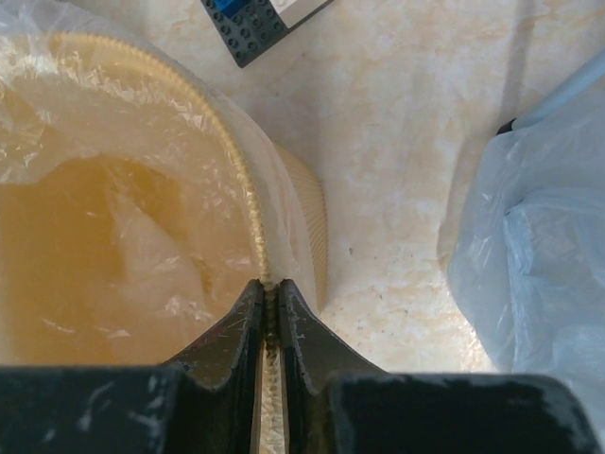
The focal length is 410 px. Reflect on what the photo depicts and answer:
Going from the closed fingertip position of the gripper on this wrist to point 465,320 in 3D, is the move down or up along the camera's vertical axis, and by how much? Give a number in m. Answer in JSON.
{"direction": "down", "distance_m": 0.071}

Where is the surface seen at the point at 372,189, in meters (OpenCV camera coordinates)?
(0.071, -0.038, 0.418)

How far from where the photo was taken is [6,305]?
22.0cm

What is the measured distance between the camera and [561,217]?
308 millimetres

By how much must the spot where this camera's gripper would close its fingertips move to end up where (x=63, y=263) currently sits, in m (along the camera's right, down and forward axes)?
(-0.133, 0.000, 0.089)

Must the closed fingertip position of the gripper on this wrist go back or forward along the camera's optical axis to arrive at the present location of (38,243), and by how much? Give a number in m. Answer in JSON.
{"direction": "forward", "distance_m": 0.081}

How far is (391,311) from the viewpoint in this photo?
0.427 meters

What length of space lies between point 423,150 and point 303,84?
138 mm

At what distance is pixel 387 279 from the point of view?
1.392 feet

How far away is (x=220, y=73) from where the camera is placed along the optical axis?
441mm

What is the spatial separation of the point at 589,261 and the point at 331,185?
0.230 m

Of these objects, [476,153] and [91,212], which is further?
[476,153]

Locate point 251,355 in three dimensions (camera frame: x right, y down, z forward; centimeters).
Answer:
(-1.0, 2.6, 8.1)

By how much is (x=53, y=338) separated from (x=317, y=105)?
314 millimetres

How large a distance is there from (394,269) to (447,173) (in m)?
0.107

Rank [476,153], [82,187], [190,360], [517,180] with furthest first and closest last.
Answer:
[476,153] > [517,180] > [82,187] > [190,360]

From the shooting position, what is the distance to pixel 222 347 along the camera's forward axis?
0.276 ft

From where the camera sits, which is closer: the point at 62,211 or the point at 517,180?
the point at 62,211

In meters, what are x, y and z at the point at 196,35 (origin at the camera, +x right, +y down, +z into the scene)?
(-0.117, -0.210, 0.443)

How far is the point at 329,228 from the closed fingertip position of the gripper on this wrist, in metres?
0.287

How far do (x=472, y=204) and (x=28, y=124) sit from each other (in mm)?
324

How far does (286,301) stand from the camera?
0.386 ft

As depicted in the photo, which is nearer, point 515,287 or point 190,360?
point 190,360

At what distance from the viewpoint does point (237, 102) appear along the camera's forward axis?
44.0 centimetres

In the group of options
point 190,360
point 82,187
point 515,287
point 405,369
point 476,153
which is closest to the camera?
point 190,360

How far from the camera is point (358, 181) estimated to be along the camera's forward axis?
0.420 meters

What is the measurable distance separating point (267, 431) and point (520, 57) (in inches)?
15.31
